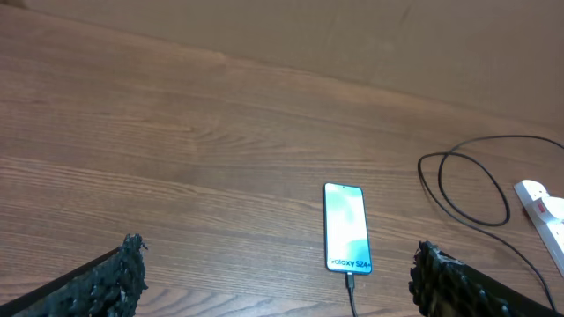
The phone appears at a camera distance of 471 mm.
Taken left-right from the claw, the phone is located 107 mm to the right.
